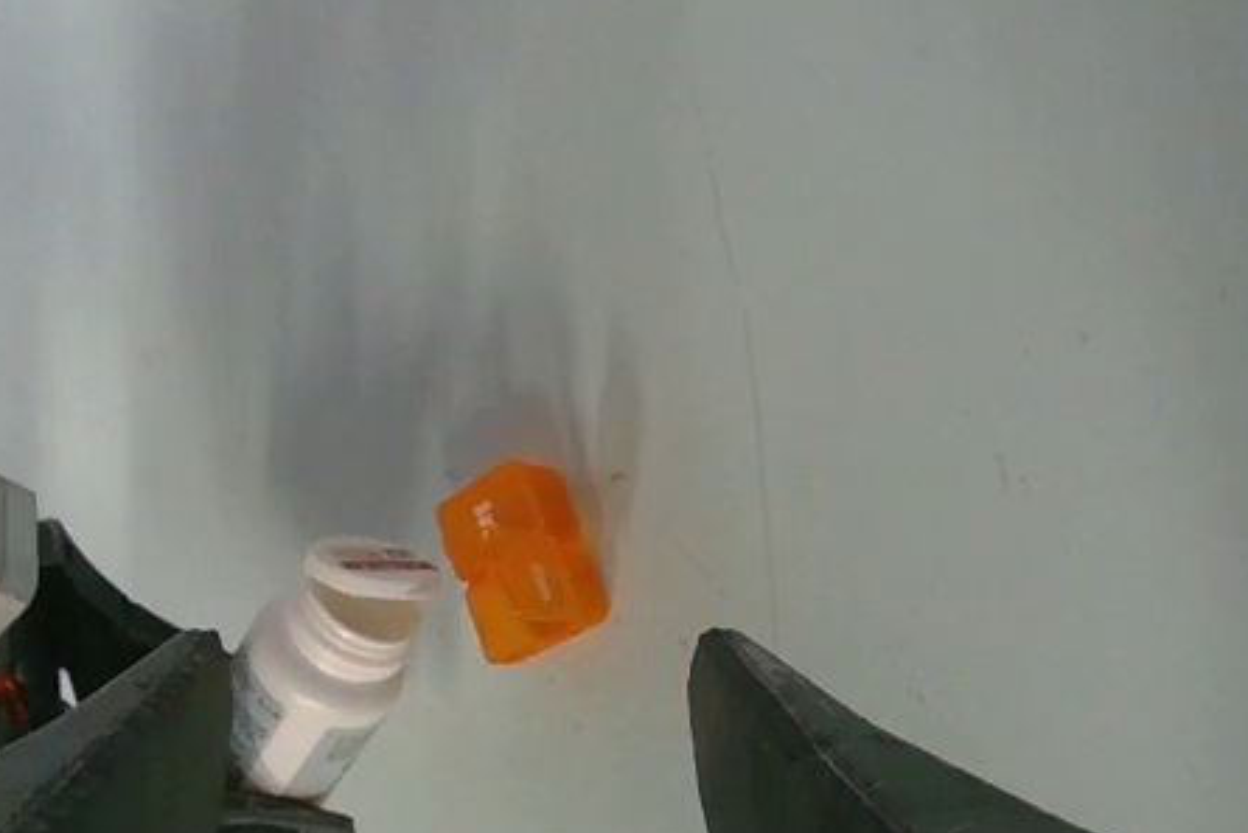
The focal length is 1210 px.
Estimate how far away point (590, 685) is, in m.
0.389
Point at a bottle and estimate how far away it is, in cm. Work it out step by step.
Location: (318, 666)
Edges: (261, 788), (383, 545)
Span in the image = √((383 − 261)² + (788 − 545)²) = 272 px
True span ≈ 8.3 cm
Depth = focal length × true span ÷ span in the image = 1210 × 8.3 ÷ 272 = 36.9 cm
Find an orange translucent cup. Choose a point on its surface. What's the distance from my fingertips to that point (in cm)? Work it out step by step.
Where the fingertips would meet: at (460, 655), depth ≈ 14.9 cm
Orange translucent cup: at (509, 523), depth ≈ 38.3 cm
Ahead = object depth − fingertip depth = 38.3 − 14.9 = 23.4 cm
Right of the fingertips ≈ 1.5 cm
Down from the fingertips ≈ -1.5 cm
Total distance = √(ahead² + right² + down²) = √(23.4² + 1.5² + (-1.5)²) = 23.5 cm
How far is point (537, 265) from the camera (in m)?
0.408
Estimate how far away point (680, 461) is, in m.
0.370
